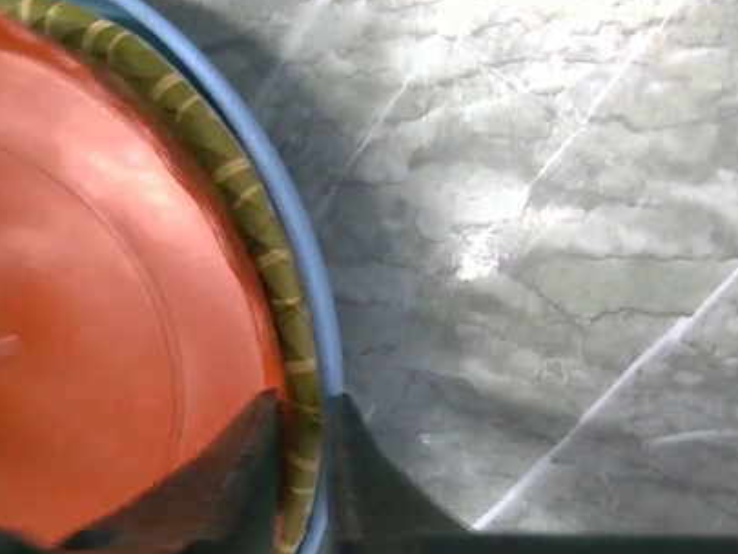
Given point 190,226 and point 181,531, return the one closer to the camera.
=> Point 181,531 sits closer.
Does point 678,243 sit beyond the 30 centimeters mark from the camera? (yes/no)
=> no
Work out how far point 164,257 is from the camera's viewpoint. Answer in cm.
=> Its depth is about 15.5 centimeters.
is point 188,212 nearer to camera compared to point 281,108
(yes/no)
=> yes
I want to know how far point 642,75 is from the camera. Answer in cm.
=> Estimated at 13.7 centimeters.
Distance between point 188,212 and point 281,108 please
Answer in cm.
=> 4.1 centimeters or so.
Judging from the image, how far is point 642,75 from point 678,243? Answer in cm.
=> approx 3.2 centimeters
